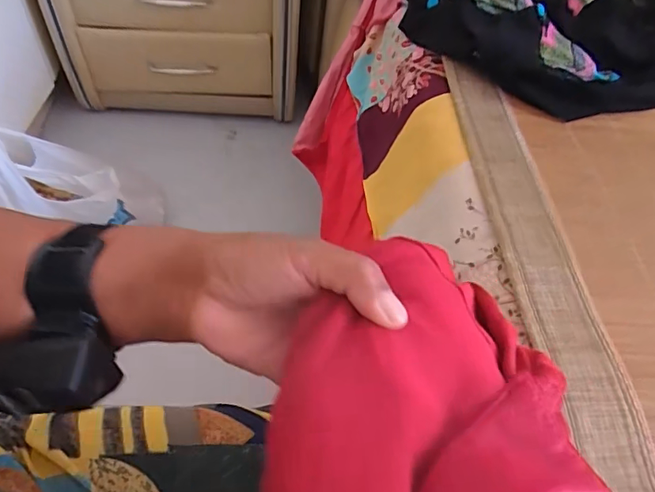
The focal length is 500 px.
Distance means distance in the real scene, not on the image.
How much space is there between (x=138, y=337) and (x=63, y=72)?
993 millimetres

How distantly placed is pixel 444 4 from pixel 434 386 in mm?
503

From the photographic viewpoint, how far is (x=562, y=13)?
1.822 feet

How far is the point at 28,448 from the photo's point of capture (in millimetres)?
333

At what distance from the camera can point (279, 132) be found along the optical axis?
3.846 ft

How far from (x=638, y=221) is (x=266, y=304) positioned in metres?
0.406

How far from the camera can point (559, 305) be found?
39.7cm

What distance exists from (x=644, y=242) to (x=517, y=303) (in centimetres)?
15.9

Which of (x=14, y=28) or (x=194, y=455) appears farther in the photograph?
(x=14, y=28)

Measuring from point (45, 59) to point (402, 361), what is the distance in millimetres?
1079

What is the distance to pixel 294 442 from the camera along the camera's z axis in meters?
0.178

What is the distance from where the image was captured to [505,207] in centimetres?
45.5

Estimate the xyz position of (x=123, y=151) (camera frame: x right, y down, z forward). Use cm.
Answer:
(-50.2, -23.1, 120.0)

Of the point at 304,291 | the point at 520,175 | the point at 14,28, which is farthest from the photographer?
the point at 14,28

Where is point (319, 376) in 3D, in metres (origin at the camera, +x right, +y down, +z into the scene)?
(-0.003, 0.051, 0.196)

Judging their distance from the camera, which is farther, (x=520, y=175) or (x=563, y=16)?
(x=563, y=16)

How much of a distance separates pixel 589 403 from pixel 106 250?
330 mm

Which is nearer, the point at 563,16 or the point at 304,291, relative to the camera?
the point at 304,291

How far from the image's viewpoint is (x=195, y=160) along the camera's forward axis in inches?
48.14

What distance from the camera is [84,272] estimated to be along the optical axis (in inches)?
9.99

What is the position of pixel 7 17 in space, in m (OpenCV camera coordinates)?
(-0.614, -0.438, 0.928)

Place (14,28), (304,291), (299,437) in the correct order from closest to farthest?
(299,437) → (304,291) → (14,28)

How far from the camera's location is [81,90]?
107.5 cm
